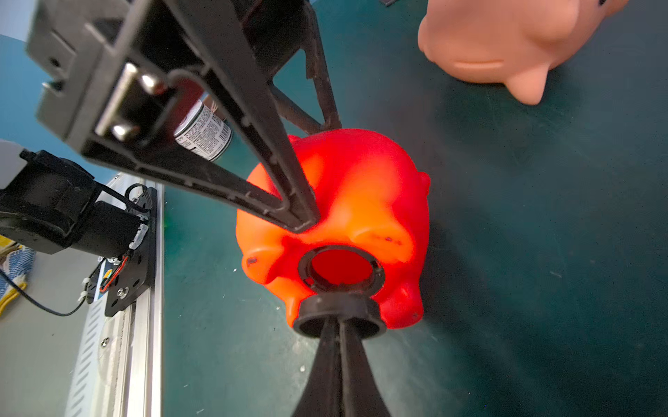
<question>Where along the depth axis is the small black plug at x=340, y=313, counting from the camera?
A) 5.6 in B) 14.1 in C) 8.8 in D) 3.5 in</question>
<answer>D</answer>
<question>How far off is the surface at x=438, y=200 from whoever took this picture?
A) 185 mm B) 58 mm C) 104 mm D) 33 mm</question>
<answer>A</answer>
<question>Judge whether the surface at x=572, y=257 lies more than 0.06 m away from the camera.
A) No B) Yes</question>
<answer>B</answer>
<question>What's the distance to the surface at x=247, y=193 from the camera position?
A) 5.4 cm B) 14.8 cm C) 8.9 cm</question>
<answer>C</answer>
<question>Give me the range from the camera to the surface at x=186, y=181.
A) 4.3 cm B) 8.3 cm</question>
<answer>B</answer>
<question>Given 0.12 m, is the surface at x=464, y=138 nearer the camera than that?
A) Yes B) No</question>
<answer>B</answer>
